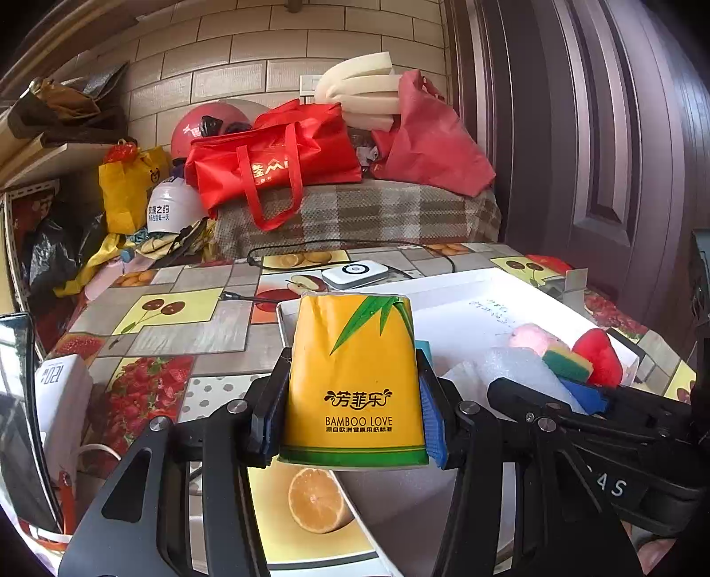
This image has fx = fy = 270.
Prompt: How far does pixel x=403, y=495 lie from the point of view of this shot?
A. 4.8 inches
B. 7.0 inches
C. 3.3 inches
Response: A

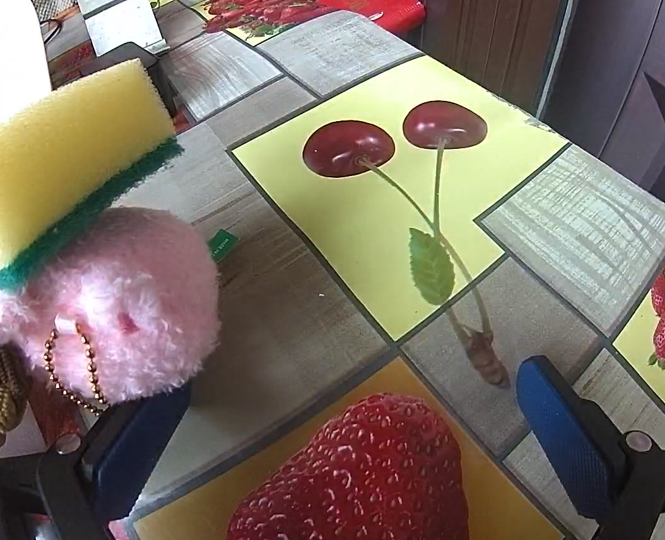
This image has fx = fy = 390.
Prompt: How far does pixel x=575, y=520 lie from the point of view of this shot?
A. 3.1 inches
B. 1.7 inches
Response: A

